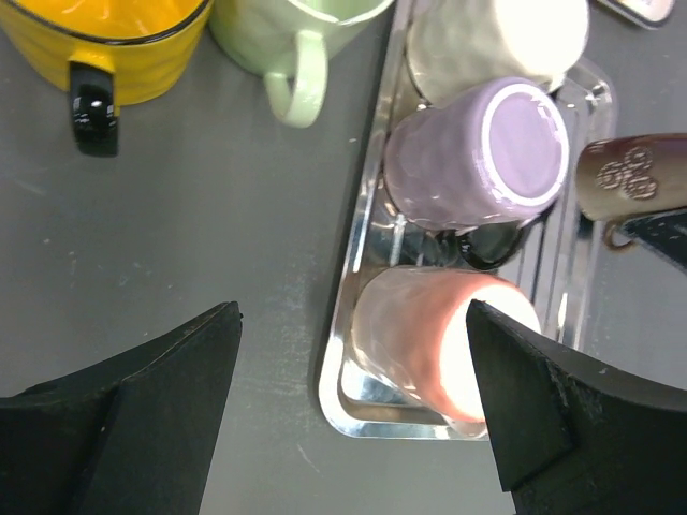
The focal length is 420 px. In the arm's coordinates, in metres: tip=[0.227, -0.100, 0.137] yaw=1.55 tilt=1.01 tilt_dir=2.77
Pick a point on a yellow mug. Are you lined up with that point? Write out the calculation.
Yellow mug: at (113, 53)
Where the gripper would land if lowered vertically: (257, 298)
Error right in the picture ≈ -0.079 m
Error up in the picture ≈ 0.095 m
Picture right, in the arm's axes = (cos(yaw), sin(yaw)) = (cos(1.55), sin(1.55)) = (0.021, 1.000)
Picture up, in the arm's axes = (-sin(yaw), cos(yaw)) = (-1.000, 0.021)
Move = error right × picture right + error up × picture up = -0.079 × (0.021, 1.000) + 0.095 × (-1.000, 0.021) = (-0.097, -0.077) m
New position = tip + move = (0.227, -0.100) + (-0.097, -0.077) = (0.130, -0.177) m
Distance to move = √((-0.097)² + (-0.077)²) = 0.124 m
Lined up (within 0.02 m)? 0.124 ≥ 0.02, so no
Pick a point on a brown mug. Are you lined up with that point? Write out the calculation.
Brown mug: at (630, 177)
Where the gripper would land if lowered vertically: (257, 298)
Error right in the picture ≈ 0.252 m
Error up in the picture ≈ 0.085 m
Picture right, in the arm's axes = (cos(yaw), sin(yaw)) = (cos(1.55), sin(1.55)) = (0.021, 1.000)
Picture up, in the arm's axes = (-sin(yaw), cos(yaw)) = (-1.000, 0.021)
Move = error right × picture right + error up × picture up = 0.252 × (0.021, 1.000) + 0.085 × (-1.000, 0.021) = (-0.080, 0.254) m
New position = tip + move = (0.227, -0.100) + (-0.080, 0.254) = (0.147, 0.154) m
Distance to move = √((-0.080)² + 0.254²) = 0.266 m
Lined up (within 0.02 m)? 0.266 ≥ 0.02, so no
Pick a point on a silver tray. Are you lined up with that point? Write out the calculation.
Silver tray: at (552, 267)
Where the gripper would land if lowered vertically: (257, 298)
Error right in the picture ≈ 0.271 m
Error up in the picture ≈ 0.022 m
Picture right, in the arm's axes = (cos(yaw), sin(yaw)) = (cos(1.55), sin(1.55)) = (0.021, 1.000)
Picture up, in the arm's axes = (-sin(yaw), cos(yaw)) = (-1.000, 0.021)
Move = error right × picture right + error up × picture up = 0.271 × (0.021, 1.000) + 0.022 × (-1.000, 0.021) = (-0.016, 0.271) m
New position = tip + move = (0.227, -0.100) + (-0.016, 0.271) = (0.211, 0.171) m
Distance to move = √((-0.016)² + 0.271²) = 0.271 m
Lined up (within 0.02 m)? 0.271 ≥ 0.02, so no
